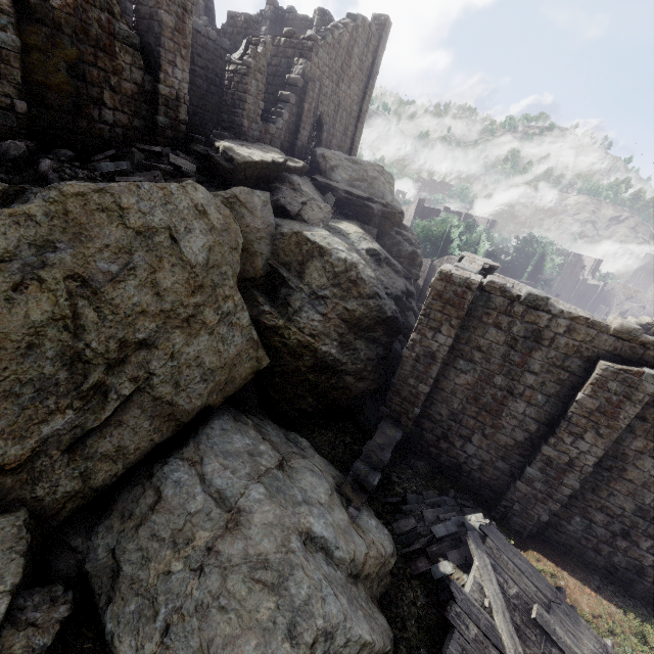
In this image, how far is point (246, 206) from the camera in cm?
1117

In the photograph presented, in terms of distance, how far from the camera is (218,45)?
18.6 m

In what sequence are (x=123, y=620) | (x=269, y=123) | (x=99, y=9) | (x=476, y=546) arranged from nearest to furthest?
(x=123, y=620) → (x=476, y=546) → (x=99, y=9) → (x=269, y=123)

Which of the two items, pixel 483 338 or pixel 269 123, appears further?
pixel 269 123

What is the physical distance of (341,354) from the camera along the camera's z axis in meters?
12.2

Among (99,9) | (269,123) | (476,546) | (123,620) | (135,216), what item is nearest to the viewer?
(123,620)

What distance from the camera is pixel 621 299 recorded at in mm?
69688

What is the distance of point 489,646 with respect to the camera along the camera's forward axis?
7.10 m

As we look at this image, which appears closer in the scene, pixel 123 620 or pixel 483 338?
pixel 123 620

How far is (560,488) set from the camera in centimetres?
1025

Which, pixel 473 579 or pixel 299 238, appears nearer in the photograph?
pixel 473 579

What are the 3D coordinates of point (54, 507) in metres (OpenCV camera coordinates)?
(-5.35, 3.54, 6.42)

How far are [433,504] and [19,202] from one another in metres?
13.4

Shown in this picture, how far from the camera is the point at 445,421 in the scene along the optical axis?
12.0 metres

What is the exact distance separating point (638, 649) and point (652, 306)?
8259cm

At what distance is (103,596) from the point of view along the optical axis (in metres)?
6.09

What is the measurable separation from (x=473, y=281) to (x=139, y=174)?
35.4 feet

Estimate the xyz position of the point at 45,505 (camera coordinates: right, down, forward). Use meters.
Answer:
(-5.42, 3.43, 6.29)

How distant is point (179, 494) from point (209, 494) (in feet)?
2.20

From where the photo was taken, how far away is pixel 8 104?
815 cm

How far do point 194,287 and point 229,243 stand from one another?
71.3 inches

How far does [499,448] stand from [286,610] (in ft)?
28.5

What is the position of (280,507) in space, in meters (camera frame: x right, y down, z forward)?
(-1.06, 4.10, 7.44)
